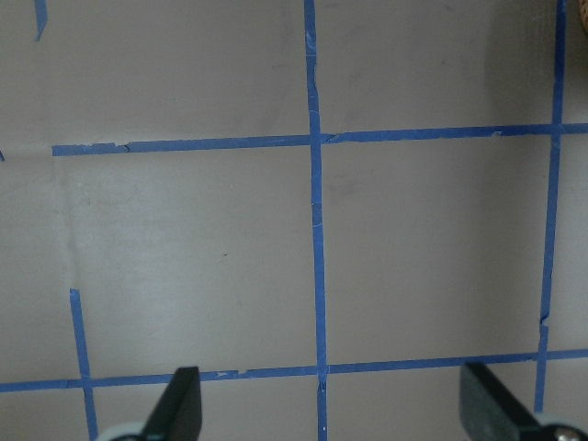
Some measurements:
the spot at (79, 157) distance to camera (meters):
0.405
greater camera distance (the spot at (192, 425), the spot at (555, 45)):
spot at (555, 45)
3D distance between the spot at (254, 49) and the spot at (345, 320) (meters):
0.281
